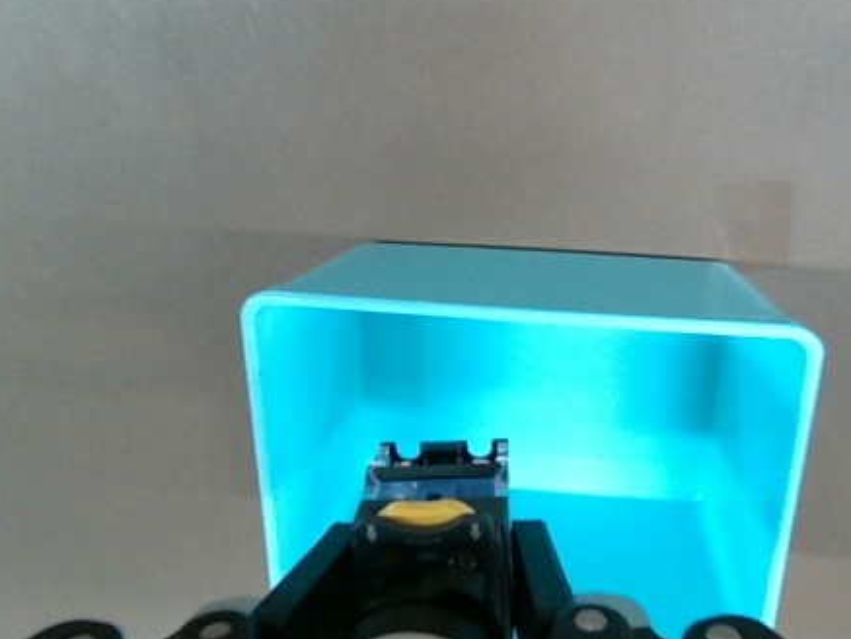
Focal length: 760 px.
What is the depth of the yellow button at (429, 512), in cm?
13.7
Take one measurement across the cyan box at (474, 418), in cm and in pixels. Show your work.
Physical size: about 14.1 cm
Edge pixels: (249, 386), (802, 466)
Size in the image = sqrt((802 - 249)^2 + (466 - 386)^2) = 559 px
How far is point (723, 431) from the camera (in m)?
0.252
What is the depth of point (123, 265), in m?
0.273
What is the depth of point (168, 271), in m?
0.272
